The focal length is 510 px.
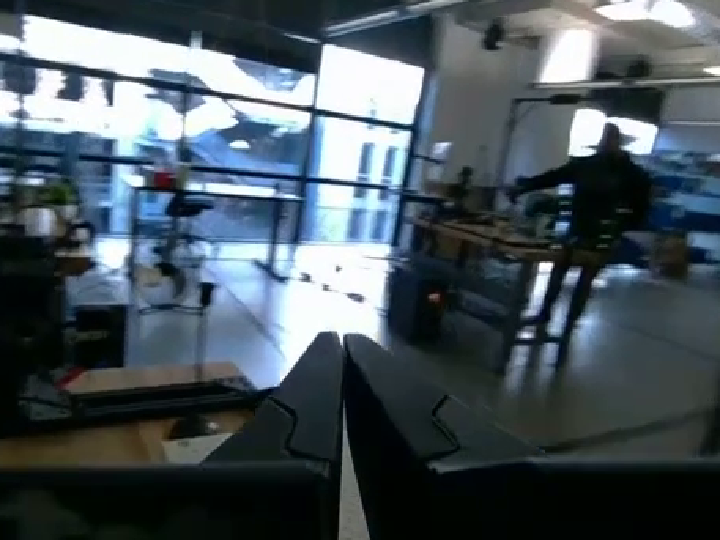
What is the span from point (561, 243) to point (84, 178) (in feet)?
12.14

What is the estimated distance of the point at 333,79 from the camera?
201.78 inches

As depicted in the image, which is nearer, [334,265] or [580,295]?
[580,295]

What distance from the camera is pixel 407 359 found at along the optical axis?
137.70 inches

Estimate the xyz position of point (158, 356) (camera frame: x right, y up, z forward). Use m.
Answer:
(-1.213, -0.521, 2.982)

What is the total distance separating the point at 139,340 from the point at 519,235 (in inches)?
103.03

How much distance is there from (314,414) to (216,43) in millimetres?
5017

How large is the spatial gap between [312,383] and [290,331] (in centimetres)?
358.7

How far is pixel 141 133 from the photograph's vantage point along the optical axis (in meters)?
4.26

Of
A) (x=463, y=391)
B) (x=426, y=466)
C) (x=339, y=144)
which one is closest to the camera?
(x=426, y=466)

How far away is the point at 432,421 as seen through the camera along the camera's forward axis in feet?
0.23

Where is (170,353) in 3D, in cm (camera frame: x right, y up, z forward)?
(-116.3, -51.4, 306.0)

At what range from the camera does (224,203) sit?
15.855 feet

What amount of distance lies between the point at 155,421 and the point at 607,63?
20.263 ft

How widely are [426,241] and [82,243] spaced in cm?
294.5

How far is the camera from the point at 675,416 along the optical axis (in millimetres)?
3258

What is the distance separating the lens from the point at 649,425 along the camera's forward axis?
3100 mm

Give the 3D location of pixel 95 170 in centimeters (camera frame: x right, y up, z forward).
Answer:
(-222.0, 83.5, 411.3)

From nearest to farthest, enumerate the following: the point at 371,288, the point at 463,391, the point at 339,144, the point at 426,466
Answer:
the point at 426,466 < the point at 463,391 < the point at 371,288 < the point at 339,144

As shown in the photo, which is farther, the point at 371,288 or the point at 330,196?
the point at 330,196

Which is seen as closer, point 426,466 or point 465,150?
point 426,466

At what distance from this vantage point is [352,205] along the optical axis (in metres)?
5.50

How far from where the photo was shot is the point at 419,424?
69mm
